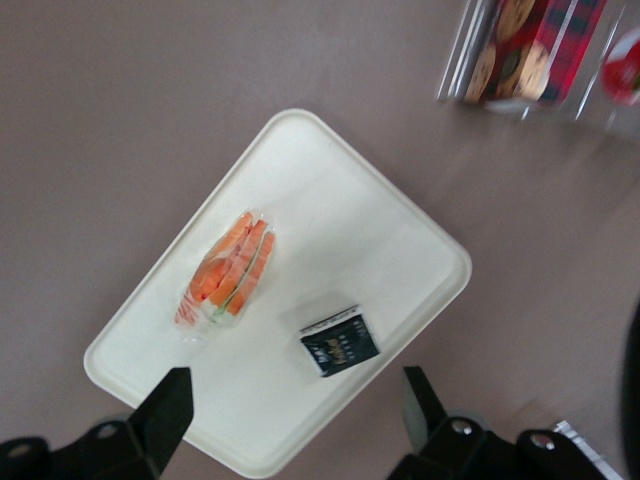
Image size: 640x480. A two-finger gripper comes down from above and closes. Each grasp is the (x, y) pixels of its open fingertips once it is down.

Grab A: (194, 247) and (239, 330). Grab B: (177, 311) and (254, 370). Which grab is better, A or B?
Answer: A

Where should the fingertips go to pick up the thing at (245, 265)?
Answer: [[195, 256], [257, 304]]

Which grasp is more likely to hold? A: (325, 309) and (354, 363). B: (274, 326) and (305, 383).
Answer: A

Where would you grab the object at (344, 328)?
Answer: [[328, 302], [353, 368]]

